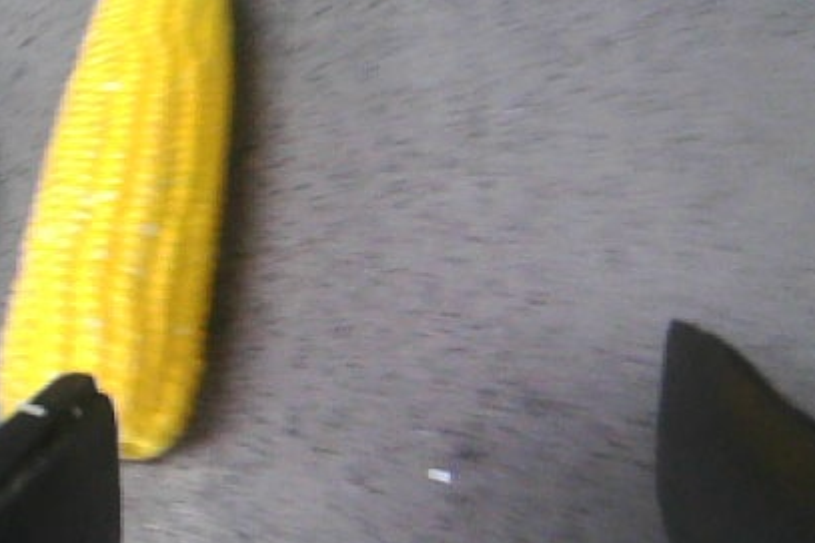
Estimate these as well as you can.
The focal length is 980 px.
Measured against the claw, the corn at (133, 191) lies left.
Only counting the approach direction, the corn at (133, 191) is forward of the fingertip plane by 147 mm.
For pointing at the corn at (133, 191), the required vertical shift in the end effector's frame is down.
